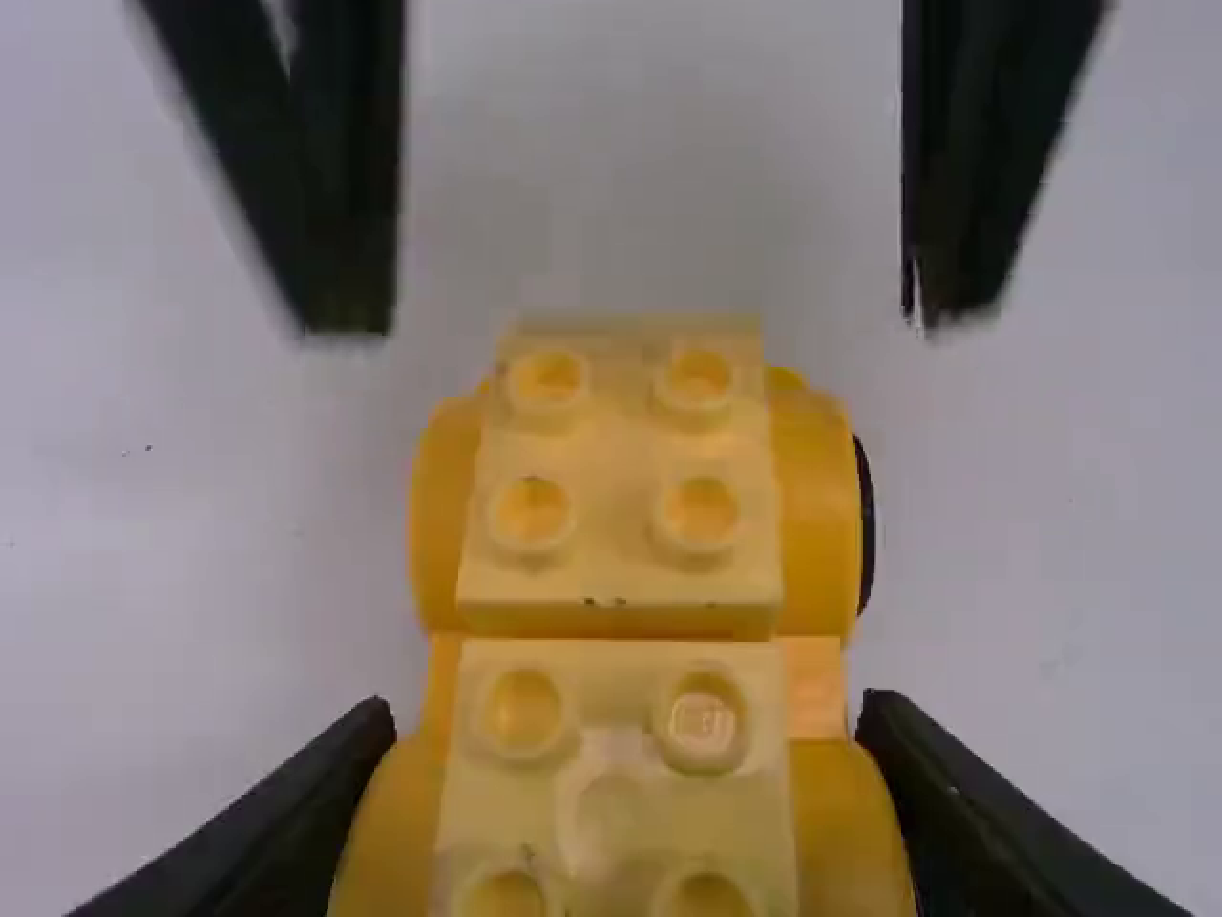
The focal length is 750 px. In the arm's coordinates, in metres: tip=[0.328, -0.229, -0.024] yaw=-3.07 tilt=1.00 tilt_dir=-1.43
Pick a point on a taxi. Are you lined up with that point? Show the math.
Taxi: at (821, 497)
Spot straight below the gripper: (631, 736)
Offset right in the image ≈ 0.025 m
Offset up in the image ≈ 0.021 m
Image right, in the arm's axes = (cos(yaw), sin(yaw)) = (cos(-3.07), sin(-3.07)) = (-0.997, -0.072)
Image up, in the arm's axes = (-sin(yaw), cos(yaw)) = (0.072, -0.997)
Move = offset right × image right + offset up × image up = 0.025 × (-0.997, -0.072) + 0.021 × (0.072, -0.997) = (-0.023, -0.023) m
New position = tip + move = (0.328, -0.229) + (-0.023, -0.023) = (0.305, -0.252) m
Distance to move = √((-0.023)² + (-0.023)²) = 0.033 m
Lined up (within 0.02 m)? 0.033 ≥ 0.02, so no
